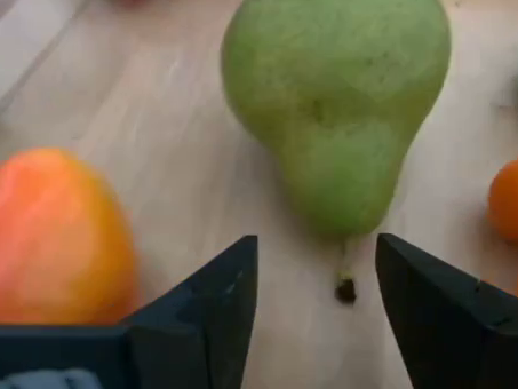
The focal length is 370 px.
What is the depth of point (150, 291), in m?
0.13
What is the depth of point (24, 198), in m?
0.09
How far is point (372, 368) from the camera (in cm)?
11.7
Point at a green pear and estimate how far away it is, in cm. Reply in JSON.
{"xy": [339, 41], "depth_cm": 10.3}
